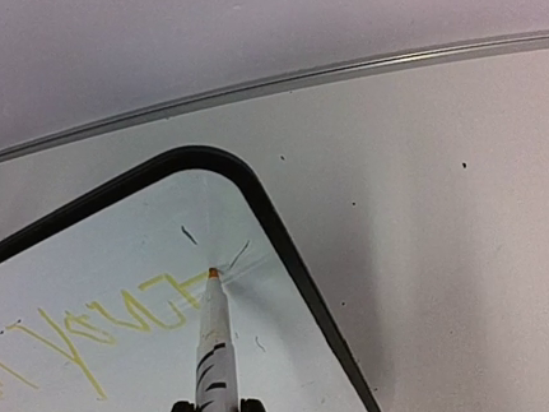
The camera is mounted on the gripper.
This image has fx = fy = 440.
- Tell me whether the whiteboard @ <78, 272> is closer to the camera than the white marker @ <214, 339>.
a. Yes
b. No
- b
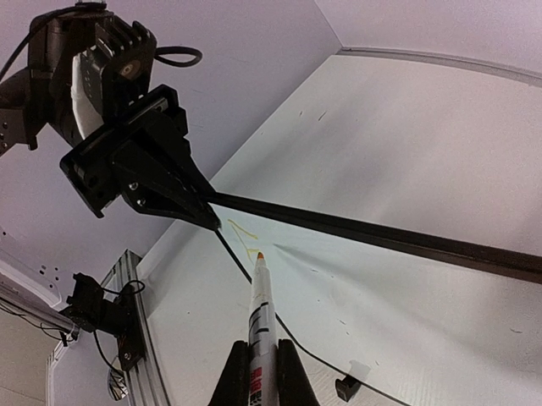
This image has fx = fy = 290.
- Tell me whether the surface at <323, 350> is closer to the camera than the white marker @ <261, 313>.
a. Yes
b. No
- b
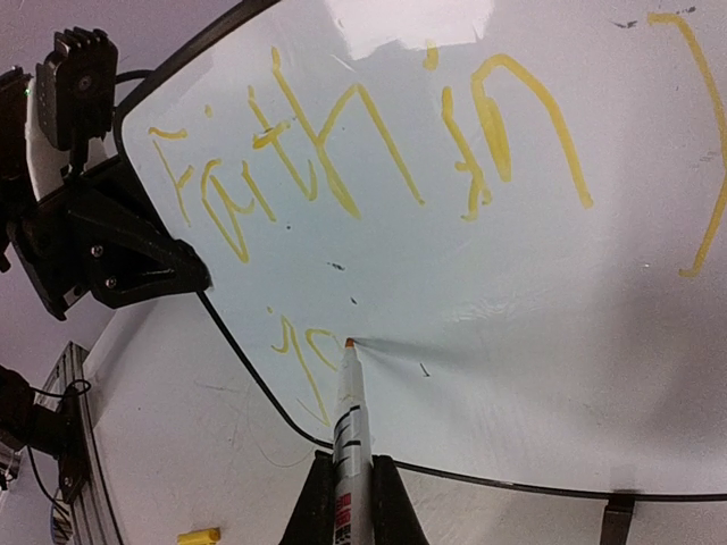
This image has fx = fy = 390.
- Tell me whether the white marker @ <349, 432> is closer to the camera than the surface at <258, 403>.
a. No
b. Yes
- b
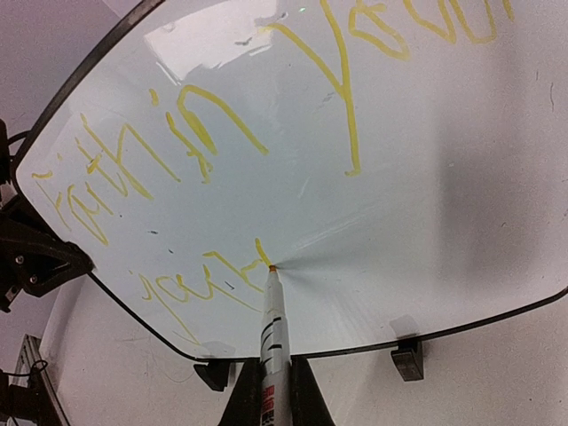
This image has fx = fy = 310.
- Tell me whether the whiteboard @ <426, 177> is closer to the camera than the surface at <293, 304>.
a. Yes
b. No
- a
